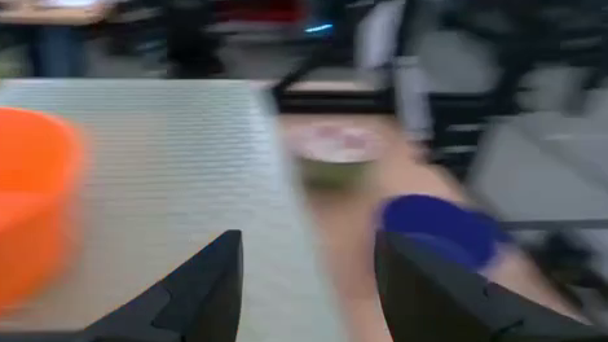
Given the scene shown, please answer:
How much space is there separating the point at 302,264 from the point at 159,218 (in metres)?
0.077

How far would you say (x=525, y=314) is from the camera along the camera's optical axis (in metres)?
0.064

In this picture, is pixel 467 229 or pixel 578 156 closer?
pixel 467 229

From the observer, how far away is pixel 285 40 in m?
4.433

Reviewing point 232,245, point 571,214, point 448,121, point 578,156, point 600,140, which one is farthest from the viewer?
point 600,140

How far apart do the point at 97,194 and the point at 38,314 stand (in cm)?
8.4

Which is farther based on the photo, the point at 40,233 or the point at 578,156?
the point at 578,156

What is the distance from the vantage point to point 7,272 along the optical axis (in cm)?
13.8

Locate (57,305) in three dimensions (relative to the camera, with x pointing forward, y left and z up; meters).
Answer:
(0.152, 0.094, -0.051)

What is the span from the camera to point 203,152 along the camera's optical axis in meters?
0.269

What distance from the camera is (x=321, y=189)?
1.767 feet

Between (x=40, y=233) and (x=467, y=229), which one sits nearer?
(x=40, y=233)

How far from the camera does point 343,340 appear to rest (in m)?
0.151

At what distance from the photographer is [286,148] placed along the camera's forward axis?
2.080ft

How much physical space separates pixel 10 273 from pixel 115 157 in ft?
0.414

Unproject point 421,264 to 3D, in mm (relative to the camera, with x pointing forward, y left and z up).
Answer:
(83, -23, -18)

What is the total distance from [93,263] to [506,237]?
0.439 metres

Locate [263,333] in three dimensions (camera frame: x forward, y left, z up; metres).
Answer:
(0.150, 0.015, -0.059)

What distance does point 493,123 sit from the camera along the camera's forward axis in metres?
0.846

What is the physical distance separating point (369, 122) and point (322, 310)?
61.9 cm

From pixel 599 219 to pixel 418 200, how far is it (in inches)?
83.84

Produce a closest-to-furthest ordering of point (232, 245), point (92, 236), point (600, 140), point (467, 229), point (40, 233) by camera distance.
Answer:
point (232, 245) < point (40, 233) < point (92, 236) < point (467, 229) < point (600, 140)

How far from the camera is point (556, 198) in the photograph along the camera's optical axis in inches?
89.26
